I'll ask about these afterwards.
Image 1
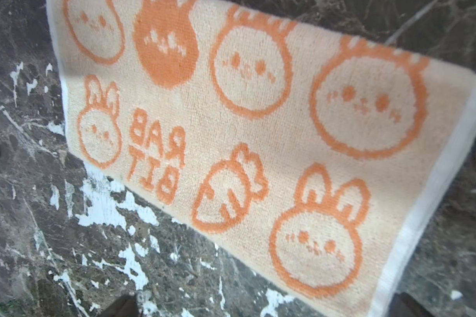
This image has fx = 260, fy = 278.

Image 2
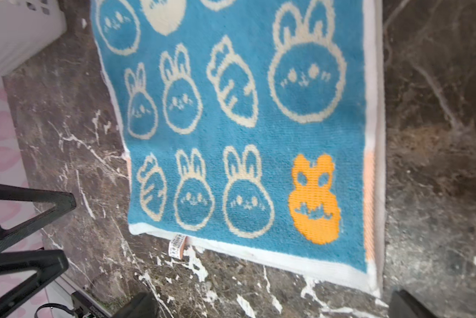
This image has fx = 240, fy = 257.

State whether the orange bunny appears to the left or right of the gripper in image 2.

Right

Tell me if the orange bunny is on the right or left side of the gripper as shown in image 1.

Right

